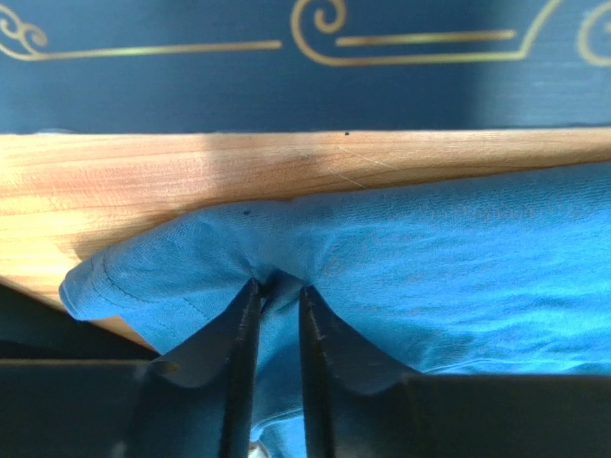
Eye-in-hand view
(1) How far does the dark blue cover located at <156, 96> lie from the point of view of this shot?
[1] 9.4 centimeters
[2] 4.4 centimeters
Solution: [2] 4.4 centimeters
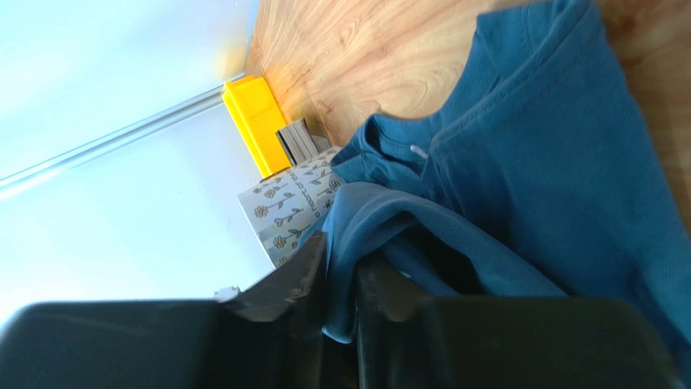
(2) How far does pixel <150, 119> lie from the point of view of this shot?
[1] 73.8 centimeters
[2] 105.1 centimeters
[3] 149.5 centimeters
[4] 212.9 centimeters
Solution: [1] 73.8 centimeters
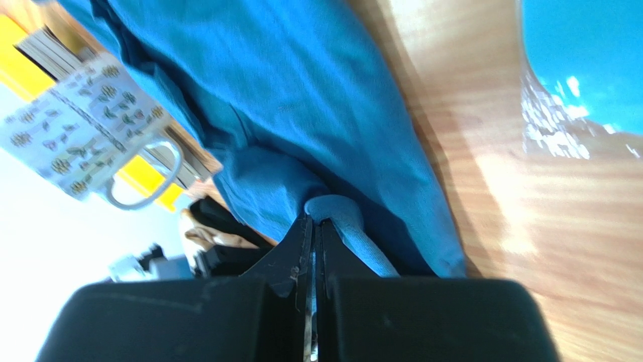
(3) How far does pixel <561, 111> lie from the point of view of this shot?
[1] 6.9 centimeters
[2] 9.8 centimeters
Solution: [2] 9.8 centimeters
